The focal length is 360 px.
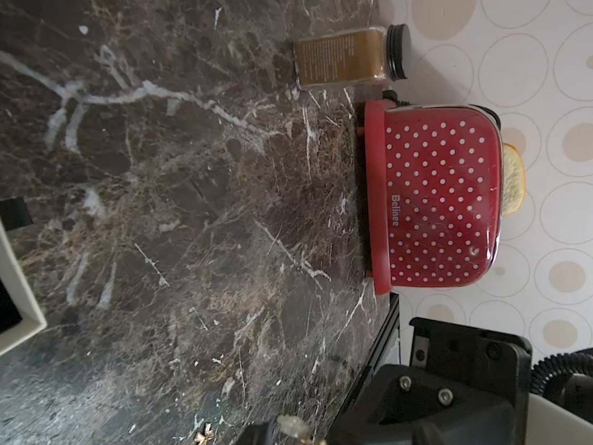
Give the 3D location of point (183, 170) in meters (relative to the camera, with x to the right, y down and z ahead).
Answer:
(-0.071, -0.031, 0.241)

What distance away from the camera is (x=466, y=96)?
60.6 cm

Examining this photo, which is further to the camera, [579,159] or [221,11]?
[579,159]

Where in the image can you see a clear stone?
(291, 422)

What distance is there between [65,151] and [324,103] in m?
0.288

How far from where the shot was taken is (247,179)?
0.298 meters

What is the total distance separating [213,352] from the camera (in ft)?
0.876

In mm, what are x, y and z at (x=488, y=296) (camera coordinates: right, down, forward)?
(393, 141, 678)

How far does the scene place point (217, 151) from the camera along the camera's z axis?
26.7 cm

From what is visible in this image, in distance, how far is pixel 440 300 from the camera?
72.9cm

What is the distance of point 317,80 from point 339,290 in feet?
0.814

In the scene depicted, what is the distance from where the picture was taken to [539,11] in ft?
1.724

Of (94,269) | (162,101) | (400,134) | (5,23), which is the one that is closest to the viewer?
(5,23)

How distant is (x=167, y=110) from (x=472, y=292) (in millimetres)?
669

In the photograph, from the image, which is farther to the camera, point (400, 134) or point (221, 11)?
point (400, 134)

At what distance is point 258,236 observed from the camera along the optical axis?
1.023 feet

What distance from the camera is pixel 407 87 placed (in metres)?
0.650

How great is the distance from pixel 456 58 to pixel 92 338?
643mm
